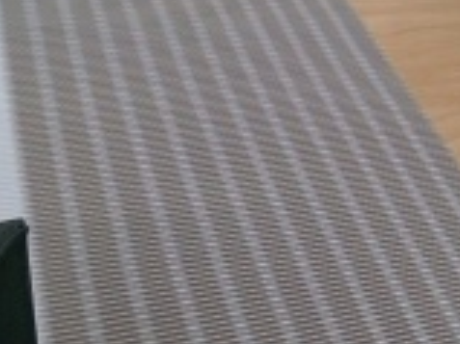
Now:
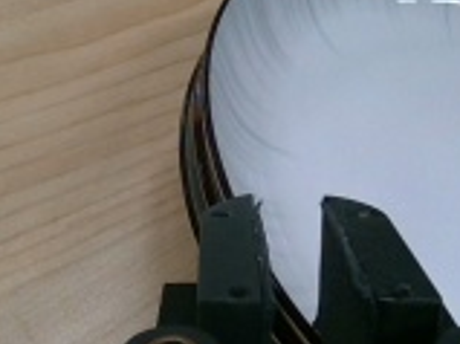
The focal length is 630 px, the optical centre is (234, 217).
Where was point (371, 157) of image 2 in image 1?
out of view
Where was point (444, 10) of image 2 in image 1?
out of view
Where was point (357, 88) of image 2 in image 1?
out of view
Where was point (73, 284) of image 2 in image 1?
out of view
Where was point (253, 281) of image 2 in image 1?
on the gripper
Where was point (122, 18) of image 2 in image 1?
out of view
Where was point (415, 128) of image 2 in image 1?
out of view
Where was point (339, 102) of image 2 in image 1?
out of view
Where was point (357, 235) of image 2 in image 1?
on the gripper
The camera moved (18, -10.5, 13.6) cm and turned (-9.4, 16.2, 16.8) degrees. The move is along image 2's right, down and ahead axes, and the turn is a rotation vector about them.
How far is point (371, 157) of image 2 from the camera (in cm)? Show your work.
Match in image 1: out of view, so can't triangulate
Depth by eye ≈ 17.7 cm
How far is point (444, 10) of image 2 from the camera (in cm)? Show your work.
Match in image 1: out of view, so can't triangulate
Depth by eye ≈ 20.0 cm
